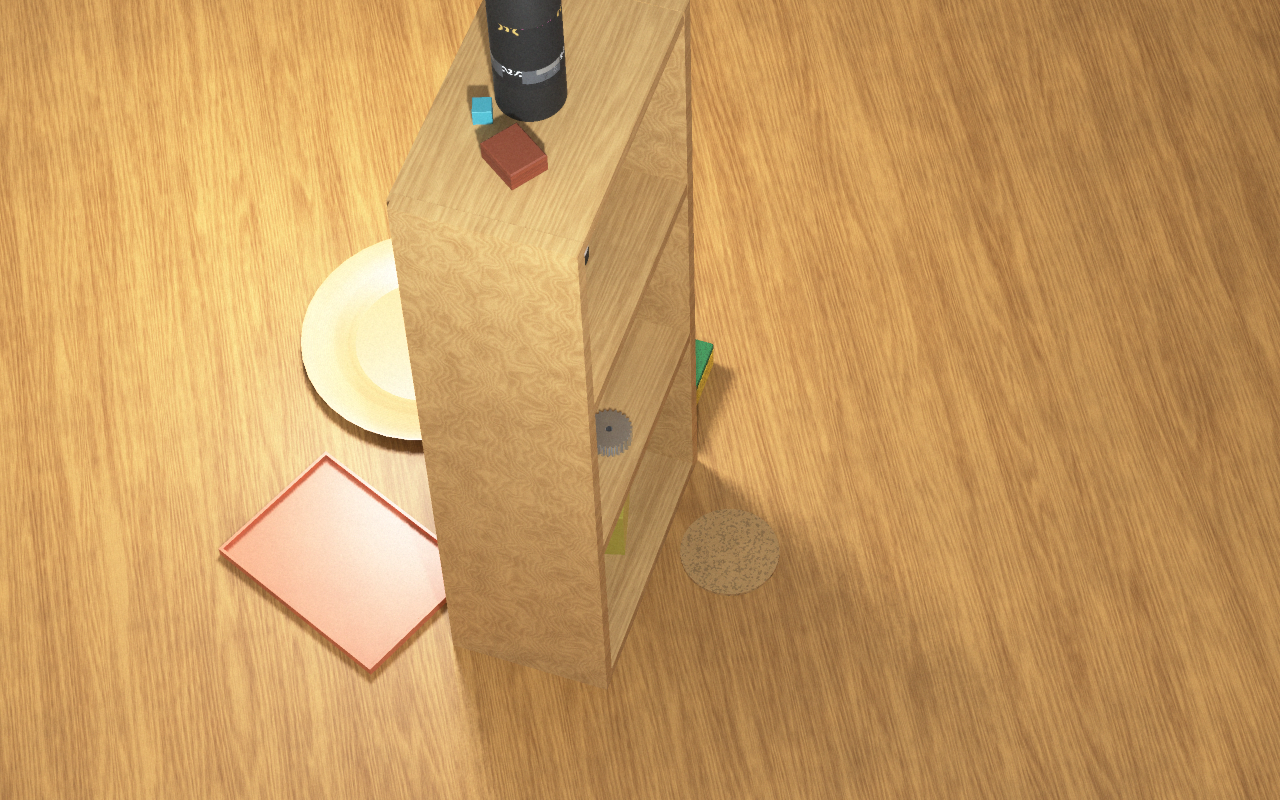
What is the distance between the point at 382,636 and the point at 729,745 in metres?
0.36

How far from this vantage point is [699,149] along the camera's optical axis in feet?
11.20

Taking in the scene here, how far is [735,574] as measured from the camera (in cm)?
310.5

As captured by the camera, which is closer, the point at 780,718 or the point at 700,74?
the point at 780,718

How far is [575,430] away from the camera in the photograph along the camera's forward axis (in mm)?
2660

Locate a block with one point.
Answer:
(482, 110)

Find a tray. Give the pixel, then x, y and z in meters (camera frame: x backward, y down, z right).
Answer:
(343,561), at (-3.126, 0.163, -0.300)

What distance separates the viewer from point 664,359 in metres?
2.96

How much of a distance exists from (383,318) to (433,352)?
2.186 feet

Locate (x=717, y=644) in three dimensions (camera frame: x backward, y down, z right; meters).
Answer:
(-3.066, 0.243, 0.077)

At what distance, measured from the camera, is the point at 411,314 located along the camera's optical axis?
8.517ft

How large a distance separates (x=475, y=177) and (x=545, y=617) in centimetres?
60.8

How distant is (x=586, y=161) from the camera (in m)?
2.50

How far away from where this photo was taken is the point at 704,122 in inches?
135.21

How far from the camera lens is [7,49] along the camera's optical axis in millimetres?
3518

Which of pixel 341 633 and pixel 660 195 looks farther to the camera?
pixel 341 633

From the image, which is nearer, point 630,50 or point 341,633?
point 630,50

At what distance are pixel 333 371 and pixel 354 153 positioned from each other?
0.985 ft

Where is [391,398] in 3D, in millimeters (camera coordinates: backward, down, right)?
(-3232, -2, -260)
